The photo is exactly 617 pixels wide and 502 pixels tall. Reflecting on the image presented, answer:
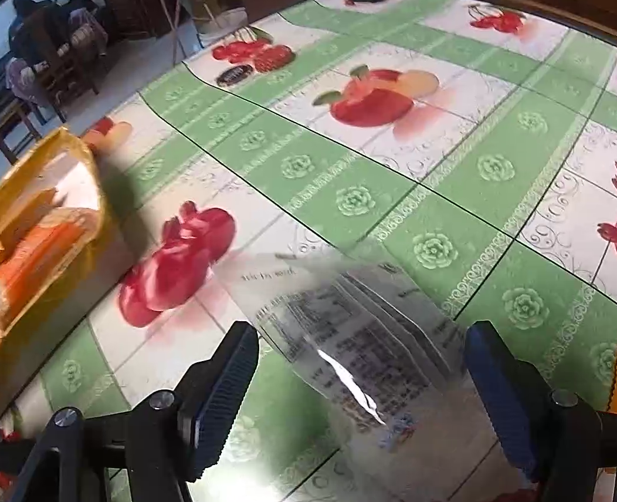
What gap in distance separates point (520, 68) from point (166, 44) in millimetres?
3403

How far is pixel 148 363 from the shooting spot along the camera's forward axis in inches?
6.65

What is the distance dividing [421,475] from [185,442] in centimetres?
9.1

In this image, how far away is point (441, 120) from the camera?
0.707ft

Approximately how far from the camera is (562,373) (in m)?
0.116

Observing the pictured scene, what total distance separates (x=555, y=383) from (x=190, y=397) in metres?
0.134

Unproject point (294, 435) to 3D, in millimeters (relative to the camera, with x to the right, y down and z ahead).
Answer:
(-8, 75, 134)

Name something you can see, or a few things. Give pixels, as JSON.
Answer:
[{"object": "box", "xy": [14, 241]}, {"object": "clear plastic snack bag", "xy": [349, 344]}]

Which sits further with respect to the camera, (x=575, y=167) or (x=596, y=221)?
(x=575, y=167)

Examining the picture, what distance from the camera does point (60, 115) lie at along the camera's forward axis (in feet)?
8.037

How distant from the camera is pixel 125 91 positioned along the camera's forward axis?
233.6 cm

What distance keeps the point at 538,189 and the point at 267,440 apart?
18.5 cm

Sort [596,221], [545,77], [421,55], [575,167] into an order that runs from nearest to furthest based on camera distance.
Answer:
[596,221]
[575,167]
[545,77]
[421,55]

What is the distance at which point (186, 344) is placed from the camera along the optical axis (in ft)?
0.557

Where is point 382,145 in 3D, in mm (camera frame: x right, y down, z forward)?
(45, -65, 213)

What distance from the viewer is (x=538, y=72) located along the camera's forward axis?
0.744 ft

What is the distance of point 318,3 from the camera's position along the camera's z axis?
392mm

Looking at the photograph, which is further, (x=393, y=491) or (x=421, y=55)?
(x=421, y=55)
